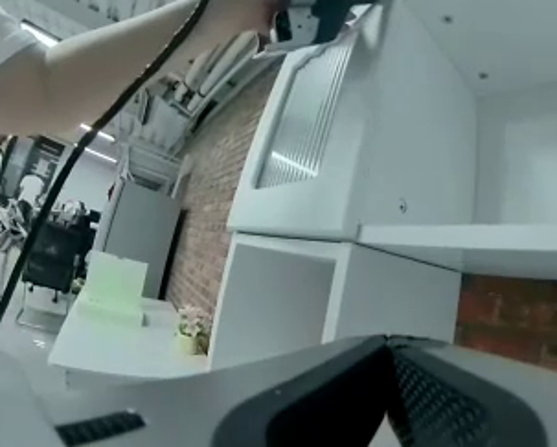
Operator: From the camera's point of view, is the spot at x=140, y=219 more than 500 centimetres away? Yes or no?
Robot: no
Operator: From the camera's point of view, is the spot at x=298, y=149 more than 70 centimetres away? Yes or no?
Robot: no
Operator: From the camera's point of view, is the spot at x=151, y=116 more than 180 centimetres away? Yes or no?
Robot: yes
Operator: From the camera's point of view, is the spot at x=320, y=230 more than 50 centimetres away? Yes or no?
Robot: no
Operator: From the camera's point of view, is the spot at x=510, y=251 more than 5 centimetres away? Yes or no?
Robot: yes
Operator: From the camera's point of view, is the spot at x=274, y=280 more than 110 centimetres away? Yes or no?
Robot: no
